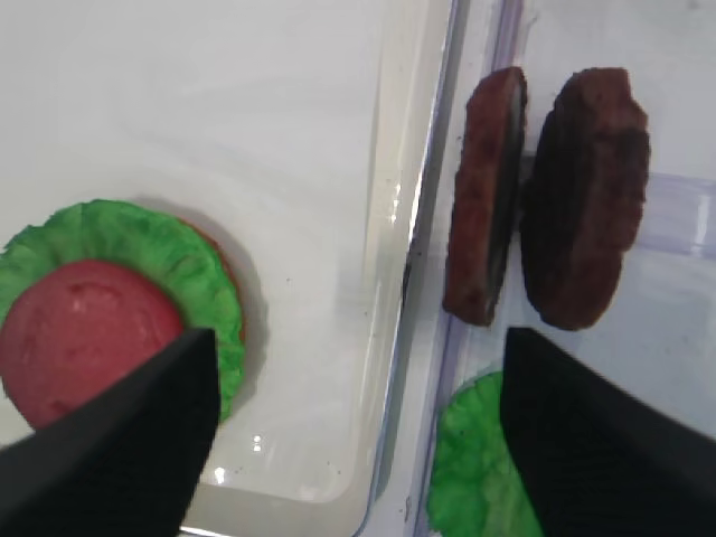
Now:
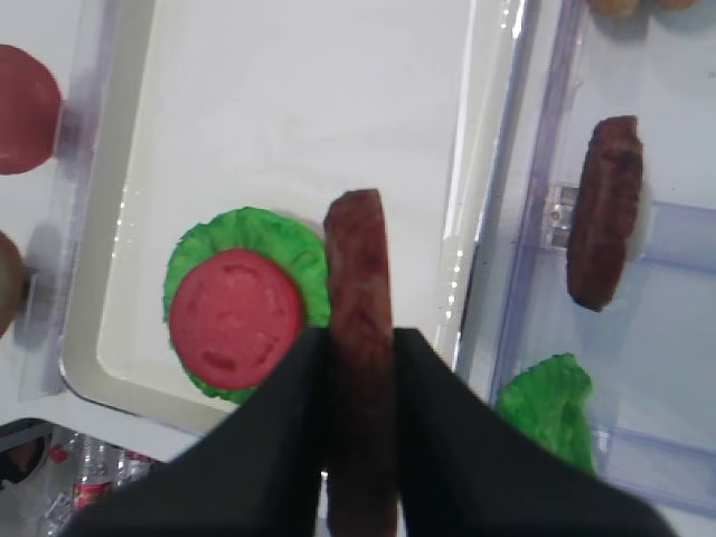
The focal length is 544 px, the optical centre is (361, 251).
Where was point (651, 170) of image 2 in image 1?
hidden
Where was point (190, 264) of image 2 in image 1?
[23, 283]
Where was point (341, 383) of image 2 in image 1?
moved
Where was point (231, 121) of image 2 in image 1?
[64, 74]
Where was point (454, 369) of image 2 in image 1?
[389, 389]
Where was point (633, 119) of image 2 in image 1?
[624, 73]
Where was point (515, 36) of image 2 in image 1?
out of view
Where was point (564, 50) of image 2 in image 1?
out of view
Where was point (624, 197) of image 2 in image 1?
[628, 195]
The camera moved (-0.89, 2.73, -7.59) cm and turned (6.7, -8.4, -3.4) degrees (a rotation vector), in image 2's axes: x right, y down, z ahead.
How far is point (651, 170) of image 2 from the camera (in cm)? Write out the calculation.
In image 1: hidden, so can't triangulate
Depth by eye: about 29.7 cm
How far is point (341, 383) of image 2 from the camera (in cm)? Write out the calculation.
In image 1: it moved, so can't triangulate
Depth by eye: about 9.8 cm
